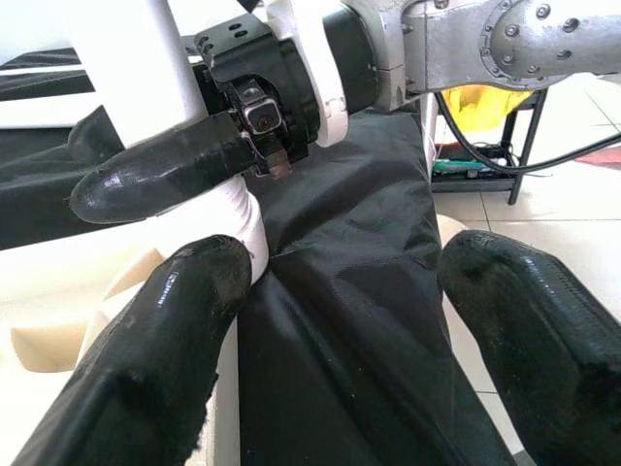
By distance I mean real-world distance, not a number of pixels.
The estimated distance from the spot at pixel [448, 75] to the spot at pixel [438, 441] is 15 cm.
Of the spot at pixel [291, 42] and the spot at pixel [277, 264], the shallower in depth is the spot at pixel [291, 42].
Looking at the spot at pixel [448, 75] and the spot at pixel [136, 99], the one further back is the spot at pixel [448, 75].
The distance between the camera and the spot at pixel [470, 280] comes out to 9 cm.
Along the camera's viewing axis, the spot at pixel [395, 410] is 17 cm out.
